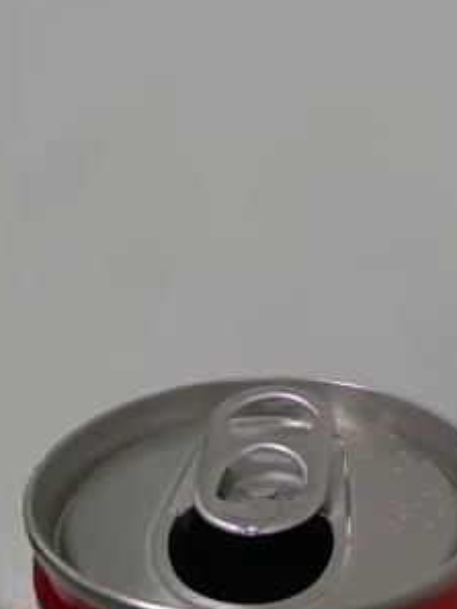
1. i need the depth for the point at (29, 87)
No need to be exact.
54 centimetres
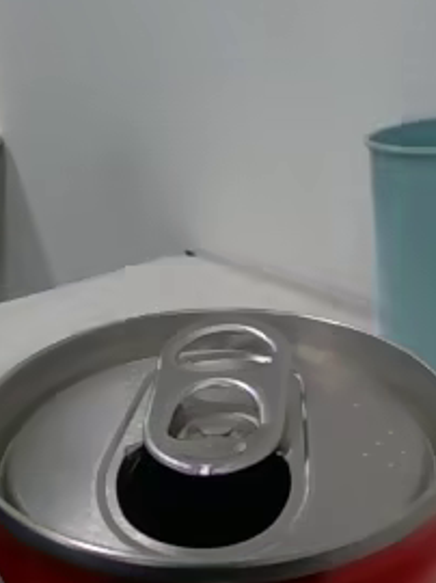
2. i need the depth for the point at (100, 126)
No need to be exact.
134 centimetres
